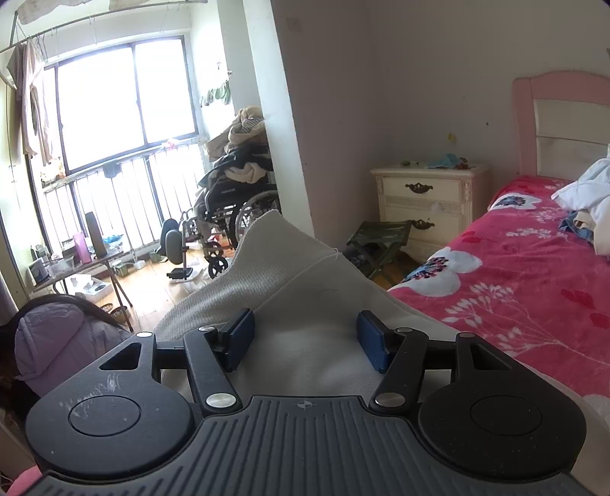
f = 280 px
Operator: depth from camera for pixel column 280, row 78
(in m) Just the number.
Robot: 1.19
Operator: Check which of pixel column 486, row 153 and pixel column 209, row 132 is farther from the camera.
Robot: pixel column 209, row 132
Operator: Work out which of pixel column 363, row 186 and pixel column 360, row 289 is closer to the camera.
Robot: pixel column 360, row 289
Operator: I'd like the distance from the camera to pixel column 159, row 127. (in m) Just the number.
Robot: 2.13
